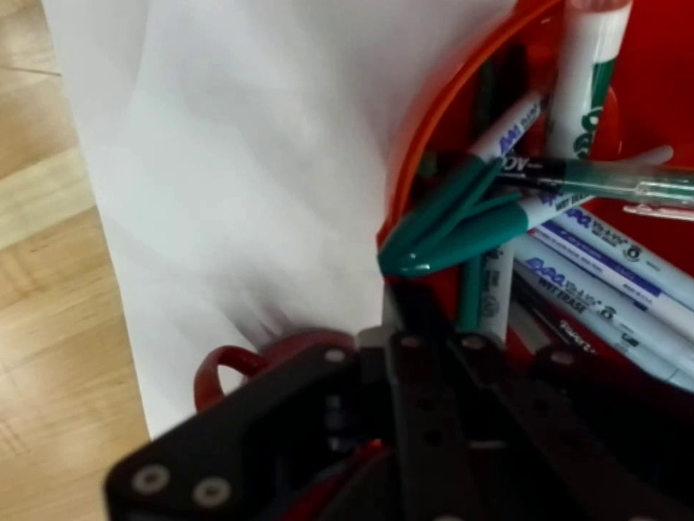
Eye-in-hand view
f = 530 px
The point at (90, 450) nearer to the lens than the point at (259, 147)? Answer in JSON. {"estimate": false}
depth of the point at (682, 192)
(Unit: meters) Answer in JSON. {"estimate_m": 0.172}
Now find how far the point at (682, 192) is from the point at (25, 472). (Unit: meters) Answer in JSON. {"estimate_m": 0.337}
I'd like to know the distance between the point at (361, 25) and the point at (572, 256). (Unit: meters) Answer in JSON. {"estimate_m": 0.119}
